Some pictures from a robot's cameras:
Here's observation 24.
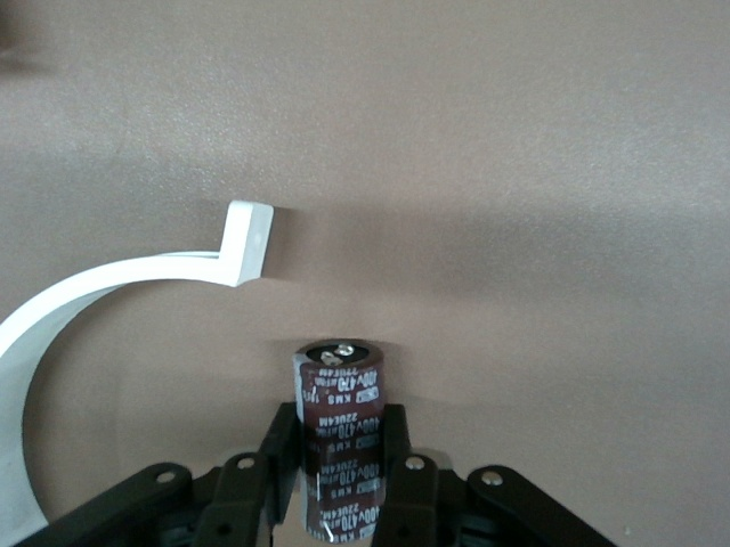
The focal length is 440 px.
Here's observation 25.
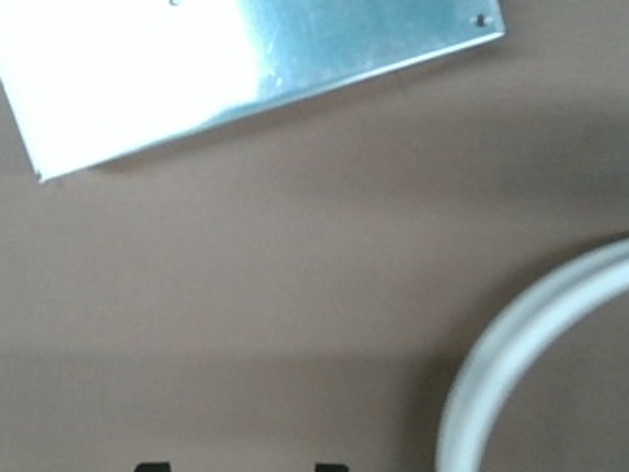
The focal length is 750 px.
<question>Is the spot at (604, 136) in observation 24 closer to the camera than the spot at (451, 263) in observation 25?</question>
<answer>yes</answer>
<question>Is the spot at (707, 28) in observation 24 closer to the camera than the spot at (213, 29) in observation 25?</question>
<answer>yes</answer>
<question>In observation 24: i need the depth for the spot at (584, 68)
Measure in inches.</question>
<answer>5.6 in</answer>
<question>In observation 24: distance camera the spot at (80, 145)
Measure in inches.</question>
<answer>5.8 in</answer>
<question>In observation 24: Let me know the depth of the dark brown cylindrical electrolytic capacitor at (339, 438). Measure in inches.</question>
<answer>5.5 in</answer>
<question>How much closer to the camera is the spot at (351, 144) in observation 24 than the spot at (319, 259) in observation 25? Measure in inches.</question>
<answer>3.8 in</answer>
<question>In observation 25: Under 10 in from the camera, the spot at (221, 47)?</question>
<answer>yes</answer>
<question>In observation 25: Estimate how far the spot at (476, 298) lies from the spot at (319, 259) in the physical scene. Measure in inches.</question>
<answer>2.1 in</answer>
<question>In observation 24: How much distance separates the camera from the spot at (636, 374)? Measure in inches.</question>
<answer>6.4 in</answer>
